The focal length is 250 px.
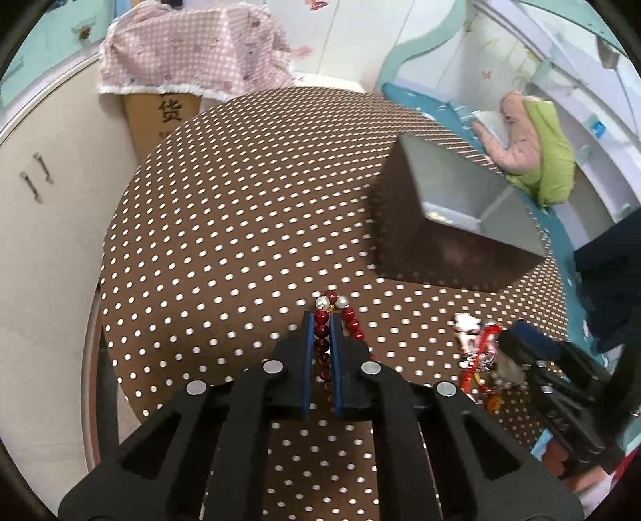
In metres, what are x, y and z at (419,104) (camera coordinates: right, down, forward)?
(0.578, -0.902, 1.149)

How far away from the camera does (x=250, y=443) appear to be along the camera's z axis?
0.046 m

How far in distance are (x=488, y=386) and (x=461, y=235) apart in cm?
13.1

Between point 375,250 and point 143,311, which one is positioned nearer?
point 143,311

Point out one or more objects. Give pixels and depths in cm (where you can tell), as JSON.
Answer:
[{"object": "pink-covered carton", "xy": [188, 68], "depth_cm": 54.1}, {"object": "red bead bracelet", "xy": [321, 333]}, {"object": "brown polka-dot table", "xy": [240, 225], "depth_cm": 17.5}]

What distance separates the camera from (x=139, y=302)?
129 mm

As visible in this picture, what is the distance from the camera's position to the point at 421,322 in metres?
0.166

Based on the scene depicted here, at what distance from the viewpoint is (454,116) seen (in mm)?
1242

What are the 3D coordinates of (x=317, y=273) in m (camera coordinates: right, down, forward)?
(-0.002, 0.010, 0.169)

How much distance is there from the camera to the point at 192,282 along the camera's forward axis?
0.145 meters

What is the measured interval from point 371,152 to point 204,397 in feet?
0.902

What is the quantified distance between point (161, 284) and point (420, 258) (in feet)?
0.567

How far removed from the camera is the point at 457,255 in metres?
0.146

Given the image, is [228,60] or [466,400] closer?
[466,400]

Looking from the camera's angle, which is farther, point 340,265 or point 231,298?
point 340,265

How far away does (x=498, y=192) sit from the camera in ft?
0.655

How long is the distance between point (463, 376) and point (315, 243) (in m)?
0.153

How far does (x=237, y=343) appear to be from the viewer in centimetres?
13.4
